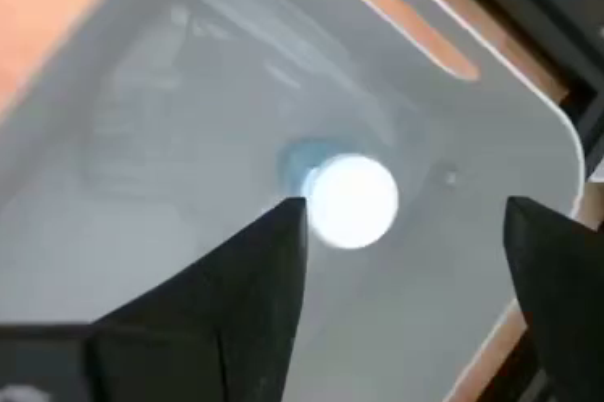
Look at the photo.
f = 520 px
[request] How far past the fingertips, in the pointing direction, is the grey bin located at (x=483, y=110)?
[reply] Approximately 60 mm.
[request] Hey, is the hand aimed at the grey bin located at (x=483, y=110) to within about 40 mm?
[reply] Yes.
